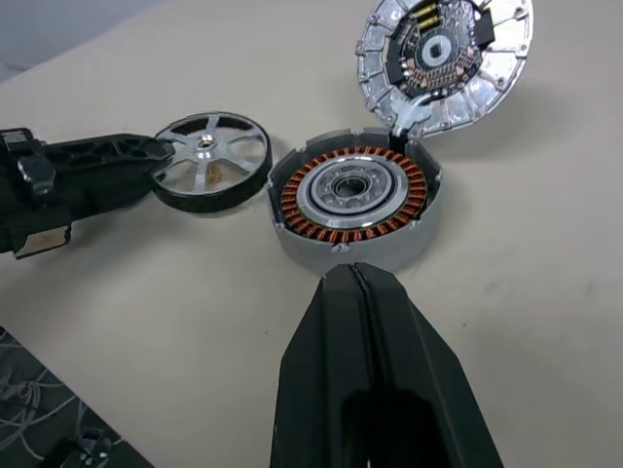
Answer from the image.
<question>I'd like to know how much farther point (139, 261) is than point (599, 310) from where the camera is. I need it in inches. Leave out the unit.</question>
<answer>2.7</answer>
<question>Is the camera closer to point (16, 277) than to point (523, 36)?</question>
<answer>No.</answer>
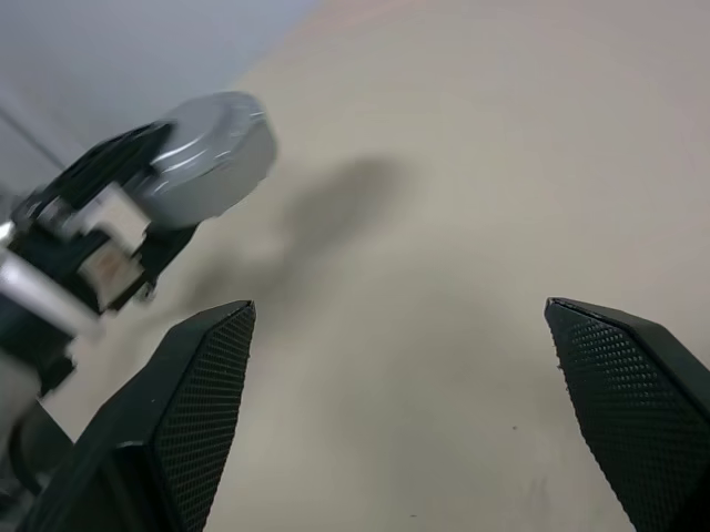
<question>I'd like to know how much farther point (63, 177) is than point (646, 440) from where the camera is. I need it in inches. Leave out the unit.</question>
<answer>5.2</answer>
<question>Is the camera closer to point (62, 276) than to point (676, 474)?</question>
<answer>No.</answer>
